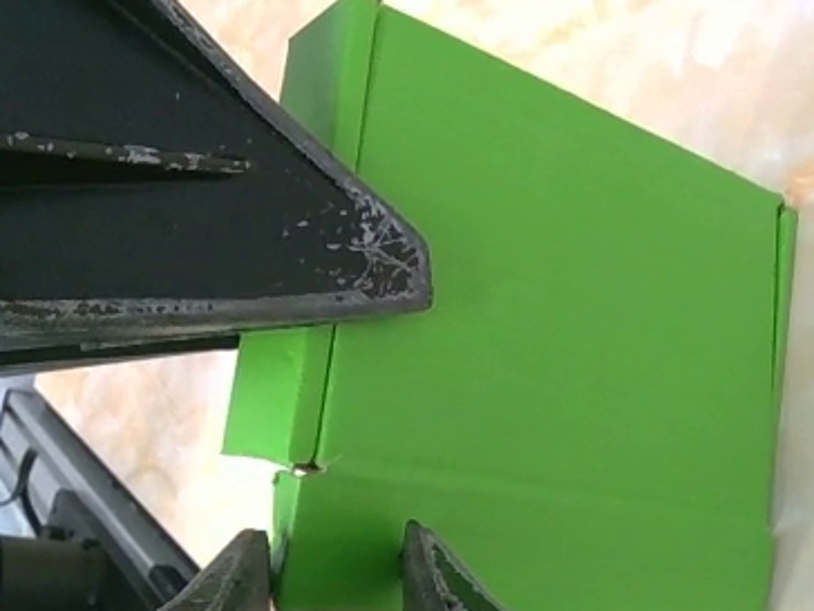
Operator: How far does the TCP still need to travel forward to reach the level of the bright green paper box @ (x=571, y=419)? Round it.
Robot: Something like 3 cm.
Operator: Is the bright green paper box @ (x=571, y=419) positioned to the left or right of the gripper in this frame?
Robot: Going by the photo, right.
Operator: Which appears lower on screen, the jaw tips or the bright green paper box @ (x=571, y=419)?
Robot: The jaw tips are lower in the camera image.
